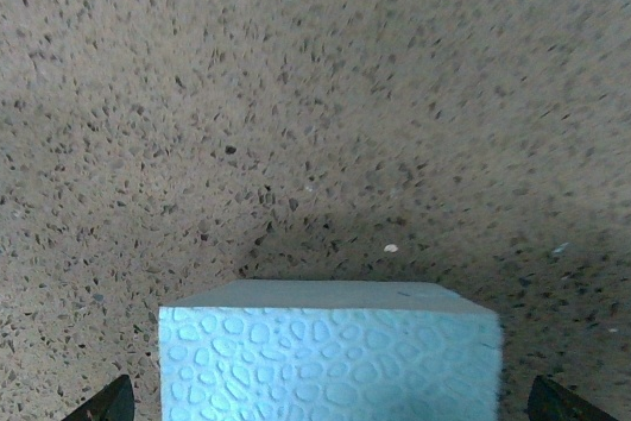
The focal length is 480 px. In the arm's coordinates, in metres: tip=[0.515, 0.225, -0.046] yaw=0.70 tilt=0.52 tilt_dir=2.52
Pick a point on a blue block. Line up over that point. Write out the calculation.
Blue block: at (330, 406)
Spot straight below the gripper: (319, 387)
Offset right in the picture: about 0.003 m
Offset up in the picture: about 0.004 m
Picture right, in the arm's axes = (cos(yaw), sin(yaw)) = (cos(0.70), sin(0.70)) = (0.765, 0.644)
Picture up, in the arm's axes = (-sin(yaw), cos(yaw)) = (-0.644, 0.765)
Move = offset right * picture right + offset up * picture up = 0.003 * (0.765, 0.644) + 0.004 * (-0.644, 0.765) = (0.000, 0.005) m
Target = tip + move = (0.515, 0.225) + (0.000, 0.005) = (0.515, 0.230) m
Distance to move = sqrt(0.000^2 + 0.005^2) = 0.005 m
Lined up before moving (within 0.02 m)? 0.005 < 0.02, so yes
